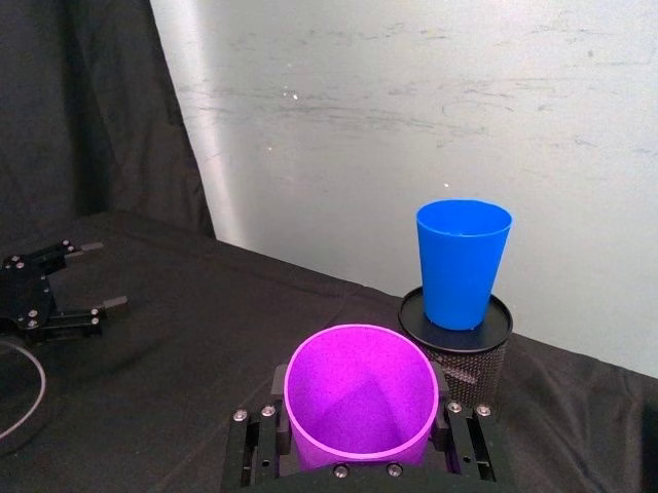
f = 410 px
What's the grasp width for the blue cup near (x=448, y=259) in cm? Digits only.
5.1
Please, the length of the blue cup near (x=448, y=259) in cm? Digits only.
9.5
Tell me the distance from the viewpoint to the blue cup near (x=448, y=259). (in cm) Digits only.
26.2
Estimate how far from the lens the purple cup near (x=360, y=385) is. (in cm) Digits only.
16.7
